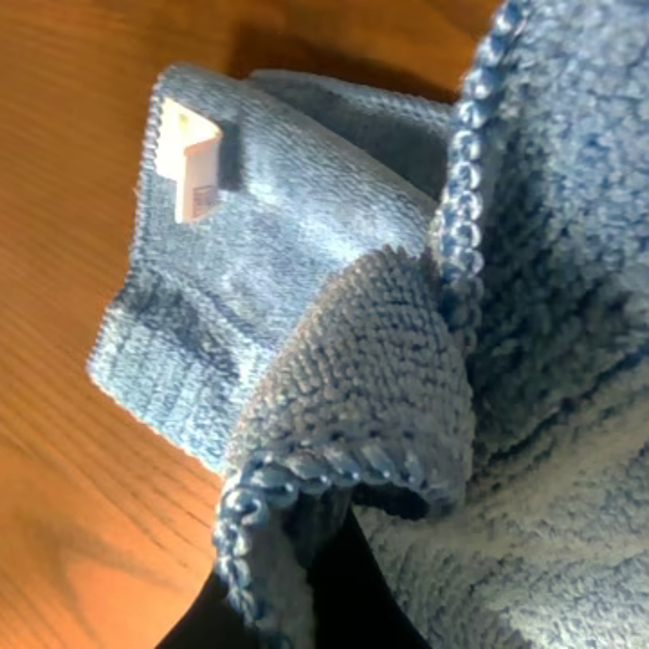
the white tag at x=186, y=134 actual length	29 mm.
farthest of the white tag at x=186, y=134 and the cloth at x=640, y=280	The white tag.
